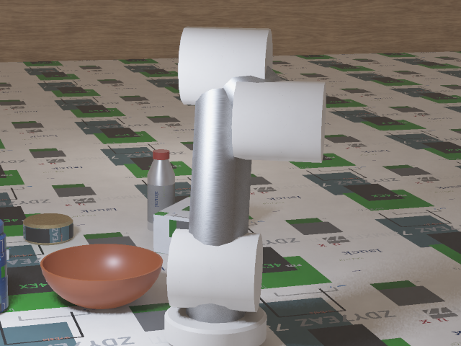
Operator: Estimate how far from the lens the can at 47,228 is. Use meters. No need to be exact. Number only.
Robot: 1.8
Operator: Range to the bottle at 160,185, in meters? No need to be exact. Number only.
Robot: 1.9
Operator: Along the viewing direction, how far away is the bowl at 101,268, in meters? No need to be exact. Number only.
Robot: 1.6
